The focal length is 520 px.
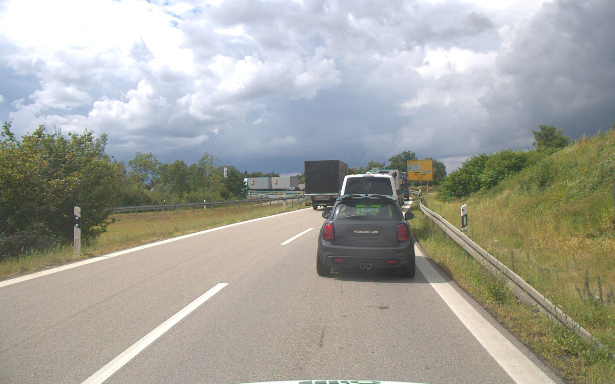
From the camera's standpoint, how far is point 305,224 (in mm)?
22186

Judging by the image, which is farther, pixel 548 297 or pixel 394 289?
pixel 394 289

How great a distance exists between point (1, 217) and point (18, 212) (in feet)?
2.85

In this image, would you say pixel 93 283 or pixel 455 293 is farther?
pixel 93 283

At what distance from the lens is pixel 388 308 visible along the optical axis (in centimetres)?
665

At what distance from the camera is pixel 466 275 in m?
8.90

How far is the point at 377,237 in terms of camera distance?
889 cm

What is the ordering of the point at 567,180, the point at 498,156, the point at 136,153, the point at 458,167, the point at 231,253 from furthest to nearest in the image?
the point at 136,153, the point at 458,167, the point at 498,156, the point at 567,180, the point at 231,253

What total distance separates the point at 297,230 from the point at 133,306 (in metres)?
12.4

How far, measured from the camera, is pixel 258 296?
295 inches

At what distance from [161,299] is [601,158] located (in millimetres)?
22150

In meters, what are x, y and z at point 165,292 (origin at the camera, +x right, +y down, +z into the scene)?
(-2.20, 1.47, 7.72)

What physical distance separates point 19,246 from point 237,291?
35.6ft

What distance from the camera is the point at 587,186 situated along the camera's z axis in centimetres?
2079

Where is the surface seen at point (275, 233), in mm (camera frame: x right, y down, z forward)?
(-1297, 1472, 18089)

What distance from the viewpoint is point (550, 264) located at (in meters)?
10.6

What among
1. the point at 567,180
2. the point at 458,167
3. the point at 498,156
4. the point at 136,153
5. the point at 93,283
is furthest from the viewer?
the point at 136,153

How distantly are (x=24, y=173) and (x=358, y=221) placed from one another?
13.9 meters

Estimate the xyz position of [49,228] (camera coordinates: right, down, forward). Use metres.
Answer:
(-9.18, 1.32, 18.04)

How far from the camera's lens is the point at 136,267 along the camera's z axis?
1022cm

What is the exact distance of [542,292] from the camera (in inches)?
266

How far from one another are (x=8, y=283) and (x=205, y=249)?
17.2 ft

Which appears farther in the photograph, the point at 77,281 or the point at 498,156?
the point at 498,156
